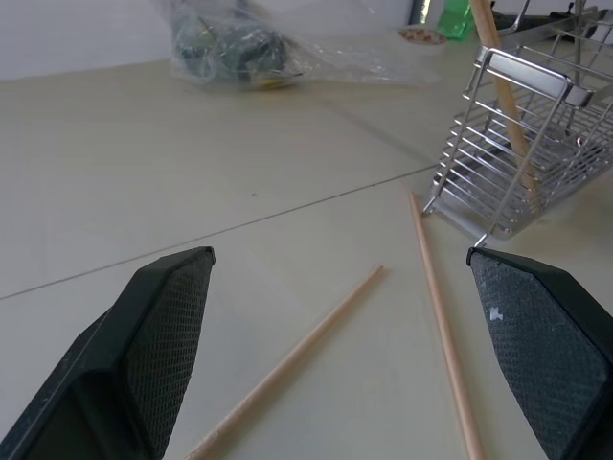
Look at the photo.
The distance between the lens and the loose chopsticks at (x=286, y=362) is 23cm.
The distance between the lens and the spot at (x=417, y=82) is 56cm.
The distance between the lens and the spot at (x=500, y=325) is 9cm.
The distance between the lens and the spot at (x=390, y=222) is 34cm.
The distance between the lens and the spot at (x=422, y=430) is 21cm.
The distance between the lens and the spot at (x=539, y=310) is 7cm.
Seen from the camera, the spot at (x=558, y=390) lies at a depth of 7cm.
